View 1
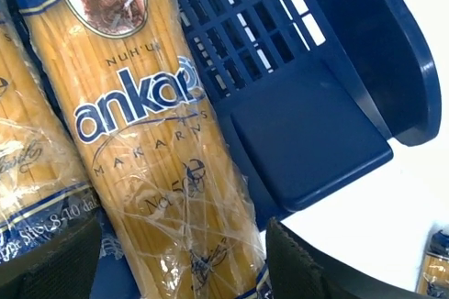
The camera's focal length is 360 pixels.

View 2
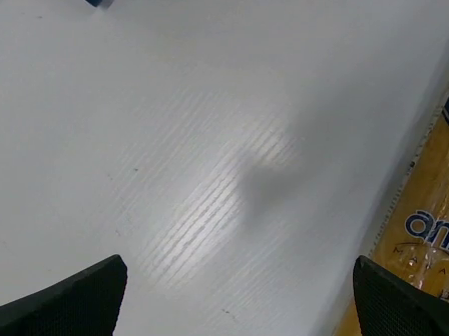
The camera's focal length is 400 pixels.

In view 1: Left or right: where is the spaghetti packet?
Left
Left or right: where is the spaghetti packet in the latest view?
Right
